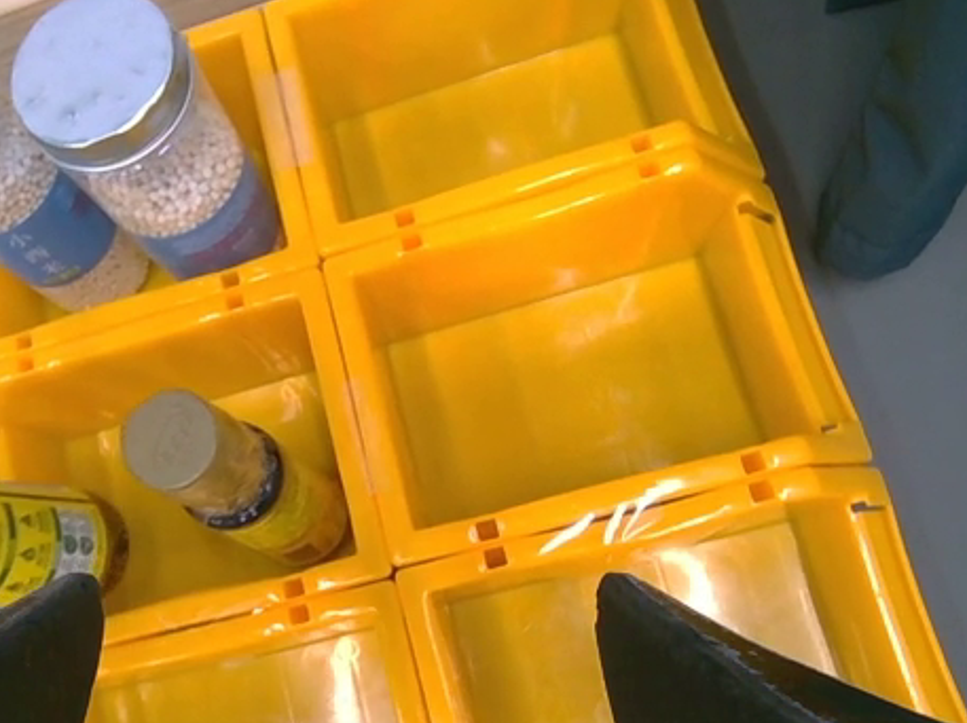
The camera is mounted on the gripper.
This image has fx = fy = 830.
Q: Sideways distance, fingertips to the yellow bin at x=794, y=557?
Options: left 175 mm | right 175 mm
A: right 175 mm
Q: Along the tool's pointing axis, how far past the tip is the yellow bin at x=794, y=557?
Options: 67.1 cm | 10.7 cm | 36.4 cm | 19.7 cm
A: 10.7 cm
